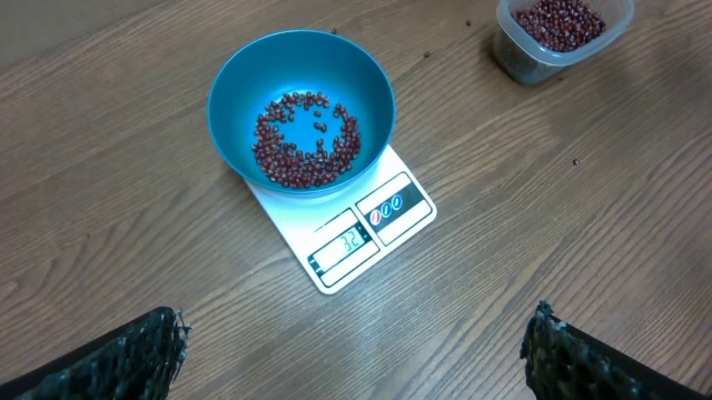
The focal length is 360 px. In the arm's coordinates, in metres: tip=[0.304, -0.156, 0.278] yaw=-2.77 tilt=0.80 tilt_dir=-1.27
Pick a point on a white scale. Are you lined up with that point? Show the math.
White scale: pixel (342, 228)
Going straight down, the gripper lands at: (335, 328)
Offset right in the image ≈ 0.004 m
Offset up in the image ≈ 0.098 m
Image right, in the arm's axes = (cos(yaw), sin(yaw)) = (cos(-2.77), sin(-2.77)) = (-0.932, -0.363)
Image up, in the arm's axes = (-sin(yaw), cos(yaw)) = (0.363, -0.932)
Move = offset right · image right + offset up · image up = 0.004 · (-0.932, -0.363) + 0.098 · (0.363, -0.932) = (0.032, -0.093) m
Goal = tip + move = (0.304, -0.156) + (0.032, -0.093) = (0.336, -0.249) m
Distance to move = √(0.032² + (-0.093)²) = 0.098 m
Lined up (within 0.02 m)? 0.098 ≥ 0.02, so no
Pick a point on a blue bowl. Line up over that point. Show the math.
Blue bowl: pixel (300, 60)
Going straight down, the gripper lands at: (335, 328)
Offset right in the image ≈ -0.045 m
Offset up in the image ≈ 0.259 m
Image right, in the arm's axes = (cos(yaw), sin(yaw)) = (cos(-2.77), sin(-2.77)) = (-0.932, -0.363)
Image up, in the arm's axes = (-sin(yaw), cos(yaw)) = (0.363, -0.932)
Move = offset right · image right + offset up · image up = -0.045 · (-0.932, -0.363) + 0.259 · (0.363, -0.932) = (0.136, -0.225) m
Goal = tip + move = (0.304, -0.156) + (0.136, -0.225) = (0.440, -0.381) m
Distance to move = √(0.136² + (-0.225)²) = 0.263 m
Lined up before moving (within 0.02 m)? 0.263 ≥ 0.02, so no
